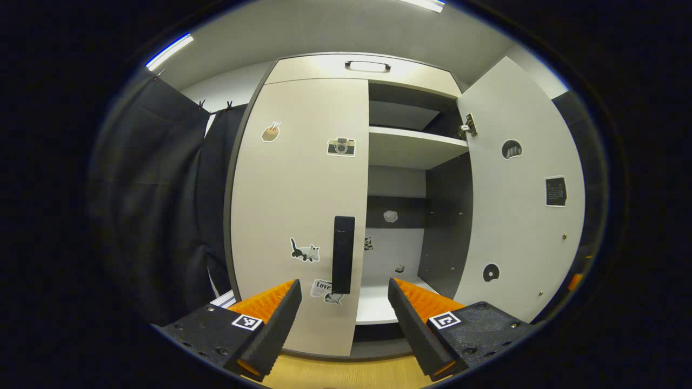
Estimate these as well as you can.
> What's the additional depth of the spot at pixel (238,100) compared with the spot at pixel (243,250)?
about 56.9 cm
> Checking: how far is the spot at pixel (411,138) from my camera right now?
about 31.9 cm
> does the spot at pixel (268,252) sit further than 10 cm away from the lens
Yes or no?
yes
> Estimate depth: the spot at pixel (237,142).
about 29.6 cm
